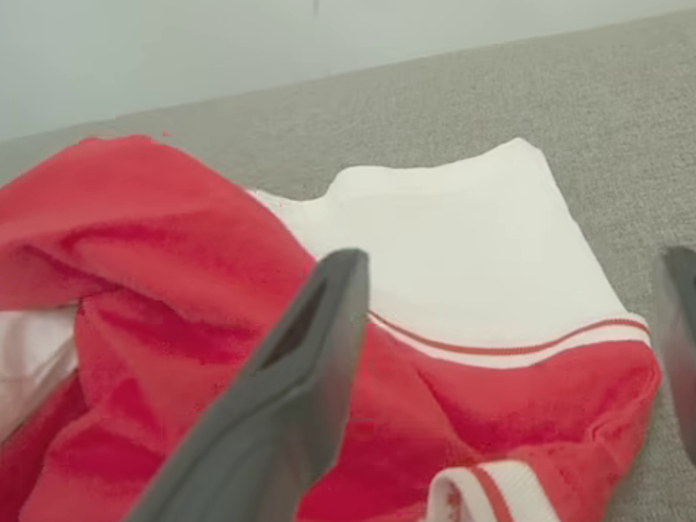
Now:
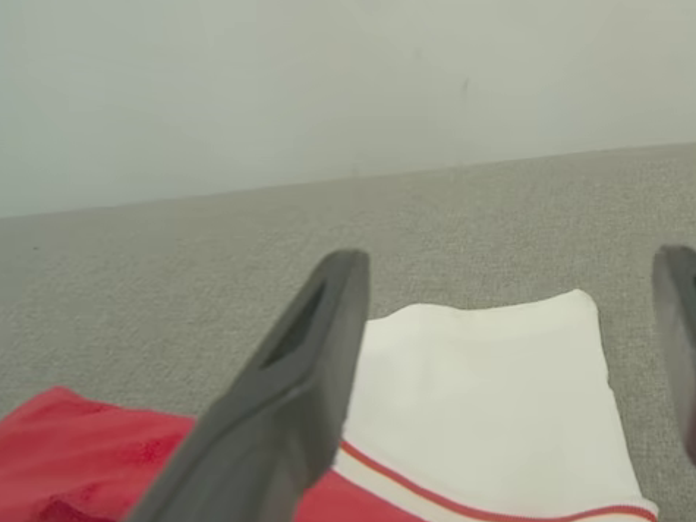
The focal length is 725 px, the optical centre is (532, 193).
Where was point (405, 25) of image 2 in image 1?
out of view
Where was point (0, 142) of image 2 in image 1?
out of view
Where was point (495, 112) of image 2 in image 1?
[351, 25]
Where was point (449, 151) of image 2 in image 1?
[306, 74]
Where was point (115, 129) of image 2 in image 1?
out of view
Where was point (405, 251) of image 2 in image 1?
[221, 165]
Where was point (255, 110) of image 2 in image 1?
[81, 44]
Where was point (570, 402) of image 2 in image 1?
[384, 298]
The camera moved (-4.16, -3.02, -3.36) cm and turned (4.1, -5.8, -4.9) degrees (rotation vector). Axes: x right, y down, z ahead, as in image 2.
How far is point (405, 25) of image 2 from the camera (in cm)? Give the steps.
Same point in image 1: out of view, so can't triangulate
Estimated depth: about 59.1 cm
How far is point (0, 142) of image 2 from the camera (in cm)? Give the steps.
Same point in image 1: out of view, so can't triangulate
Estimated depth: about 68.0 cm
